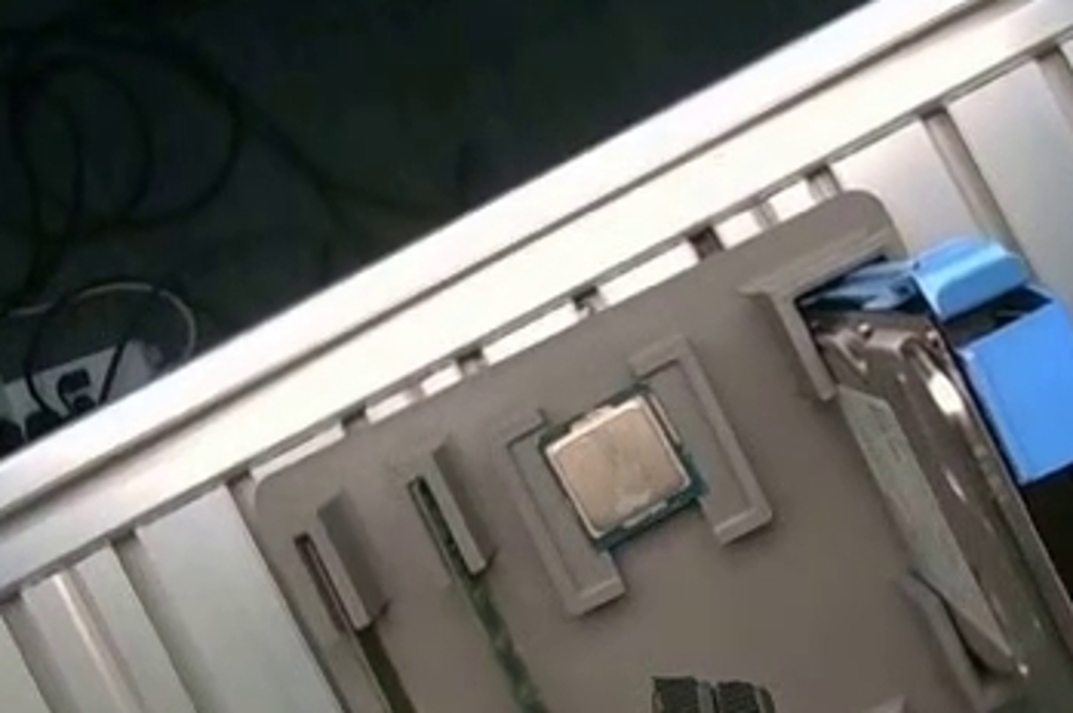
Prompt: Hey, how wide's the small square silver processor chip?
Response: 3.4 cm

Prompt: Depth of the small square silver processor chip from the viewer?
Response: 34.9 cm

